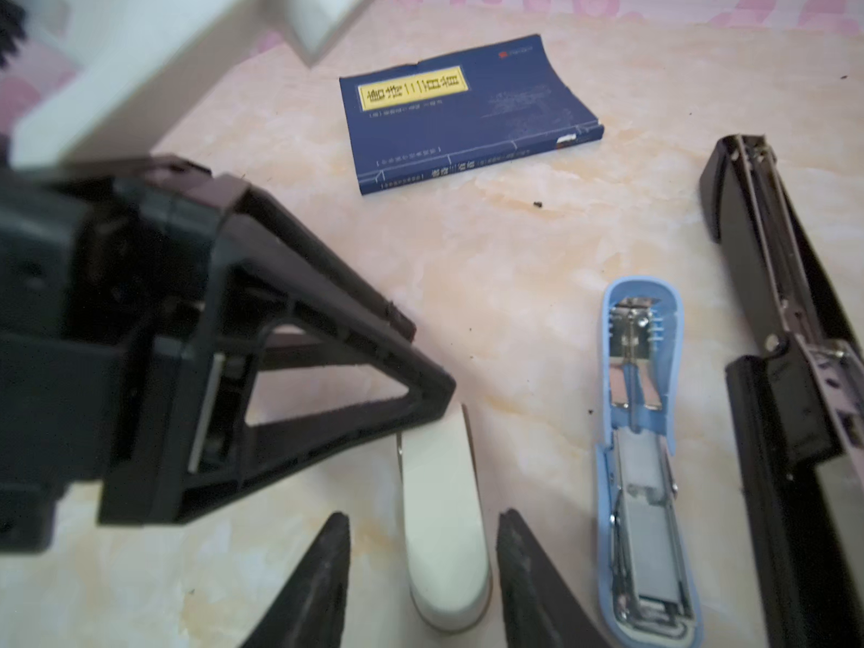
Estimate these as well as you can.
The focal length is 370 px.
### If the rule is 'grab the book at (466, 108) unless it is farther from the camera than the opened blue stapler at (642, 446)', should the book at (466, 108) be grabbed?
No

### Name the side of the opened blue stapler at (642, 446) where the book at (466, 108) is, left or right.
Left

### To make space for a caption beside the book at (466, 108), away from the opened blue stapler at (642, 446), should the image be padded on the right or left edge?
Left

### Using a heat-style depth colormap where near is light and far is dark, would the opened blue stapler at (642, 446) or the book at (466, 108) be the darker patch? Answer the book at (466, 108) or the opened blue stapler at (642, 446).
The book

